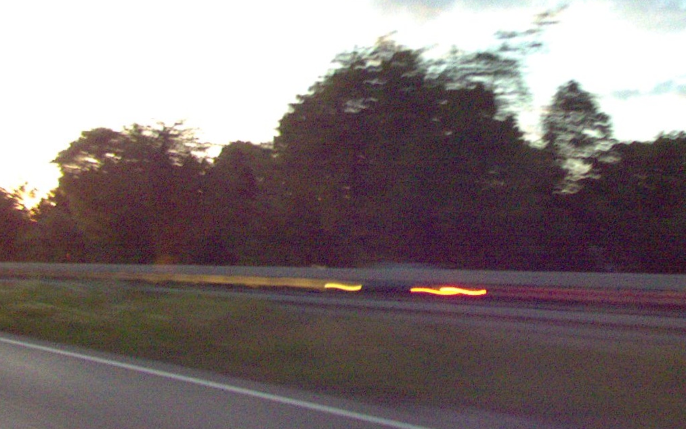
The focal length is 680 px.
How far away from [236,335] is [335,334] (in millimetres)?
2236

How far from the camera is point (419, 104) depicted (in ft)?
78.3

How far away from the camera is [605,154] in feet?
108

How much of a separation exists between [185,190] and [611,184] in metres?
21.3

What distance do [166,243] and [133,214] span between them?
6.87m

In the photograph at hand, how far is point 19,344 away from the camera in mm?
11008

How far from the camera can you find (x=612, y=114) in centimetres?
3181

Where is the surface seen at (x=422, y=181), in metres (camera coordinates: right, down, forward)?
(2.78, -1.11, 23.18)

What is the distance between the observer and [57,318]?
43.3 feet

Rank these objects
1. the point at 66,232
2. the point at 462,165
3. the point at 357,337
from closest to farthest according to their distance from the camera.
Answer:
1. the point at 357,337
2. the point at 462,165
3. the point at 66,232

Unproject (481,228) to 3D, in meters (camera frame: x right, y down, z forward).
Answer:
(5.75, 0.57, 27.55)

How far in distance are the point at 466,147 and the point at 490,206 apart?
2.13m

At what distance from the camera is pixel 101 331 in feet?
37.5

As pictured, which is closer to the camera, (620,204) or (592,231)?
(620,204)

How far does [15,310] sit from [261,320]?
7784mm

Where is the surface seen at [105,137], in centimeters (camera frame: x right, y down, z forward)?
(-1414, -444, 4137)

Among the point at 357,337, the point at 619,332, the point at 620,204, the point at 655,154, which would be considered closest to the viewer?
the point at 619,332

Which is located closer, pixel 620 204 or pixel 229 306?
pixel 229 306

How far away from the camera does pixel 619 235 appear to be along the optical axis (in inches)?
1299

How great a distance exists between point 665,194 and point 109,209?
3046cm

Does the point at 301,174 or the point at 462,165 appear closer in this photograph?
the point at 462,165

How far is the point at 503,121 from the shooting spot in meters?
23.9

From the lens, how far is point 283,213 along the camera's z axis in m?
30.7
